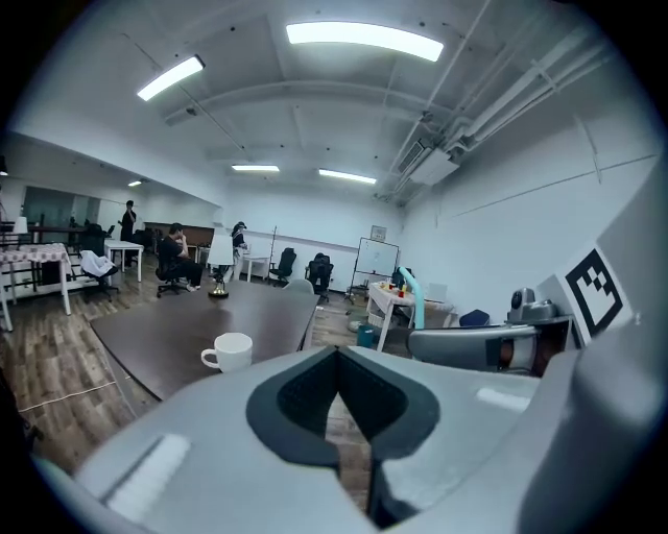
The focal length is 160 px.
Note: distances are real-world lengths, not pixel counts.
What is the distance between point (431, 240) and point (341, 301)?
2.400 metres

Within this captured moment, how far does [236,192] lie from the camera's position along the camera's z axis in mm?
4179

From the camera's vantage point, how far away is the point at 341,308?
129.57 inches

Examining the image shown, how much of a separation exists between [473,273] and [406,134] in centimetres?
242.2

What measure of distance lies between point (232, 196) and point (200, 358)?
540.1cm

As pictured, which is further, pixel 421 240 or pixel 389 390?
pixel 421 240

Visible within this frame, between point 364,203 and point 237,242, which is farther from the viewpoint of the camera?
point 364,203

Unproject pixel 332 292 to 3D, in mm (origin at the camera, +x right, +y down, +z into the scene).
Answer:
(-76, 719, 4432)

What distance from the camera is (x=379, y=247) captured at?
3.940 meters

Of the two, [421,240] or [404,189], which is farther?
[404,189]

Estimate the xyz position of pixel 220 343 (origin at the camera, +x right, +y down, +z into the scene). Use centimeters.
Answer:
(-30.4, 20.4, 34.0)

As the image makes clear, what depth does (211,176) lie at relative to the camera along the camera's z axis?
338.4cm

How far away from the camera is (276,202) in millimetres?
4222

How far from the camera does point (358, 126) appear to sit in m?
2.144

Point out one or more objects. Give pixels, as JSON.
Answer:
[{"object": "cup", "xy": [232, 352]}]

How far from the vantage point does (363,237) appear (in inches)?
169.66

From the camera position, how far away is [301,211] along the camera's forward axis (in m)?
4.244

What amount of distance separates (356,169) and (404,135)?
58.09 inches
